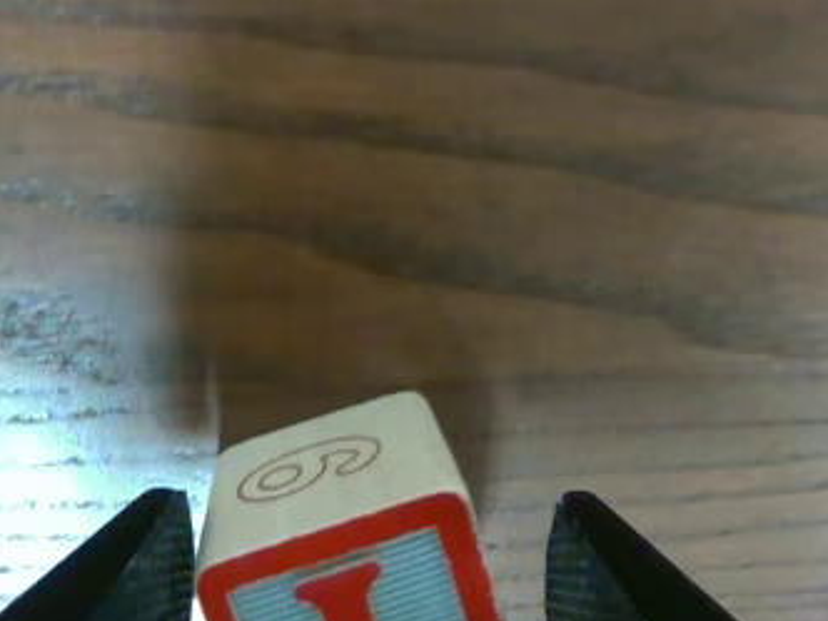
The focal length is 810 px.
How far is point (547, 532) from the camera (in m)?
0.118
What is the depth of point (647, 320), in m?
0.114
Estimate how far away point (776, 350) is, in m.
0.117
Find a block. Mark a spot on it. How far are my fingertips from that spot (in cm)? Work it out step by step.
Where the fingertips would meet: pixel (355, 532), depth ~ 9.5 cm
Block: pixel (342, 582), depth ~ 8.2 cm
Ahead = object depth - fingertip depth = 8.2 - 9.5 = -1.3 cm
Right of the fingertips ~ -0.1 cm
Down from the fingertips ~ 0.1 cm
Distance = sqrt(ahead**2 + right**2 + down**2) = sqrt((-1.3)**2 + (-0.1)**2 + 0.1**2) = 1.3 cm
